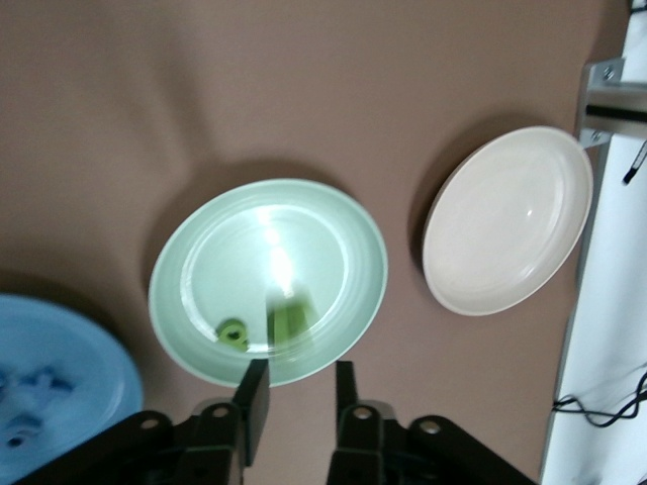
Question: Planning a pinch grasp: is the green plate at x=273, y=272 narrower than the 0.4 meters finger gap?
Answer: Yes.

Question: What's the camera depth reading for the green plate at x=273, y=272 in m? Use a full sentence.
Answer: The green plate at x=273, y=272 appears at a camera distance of 0.341 meters.

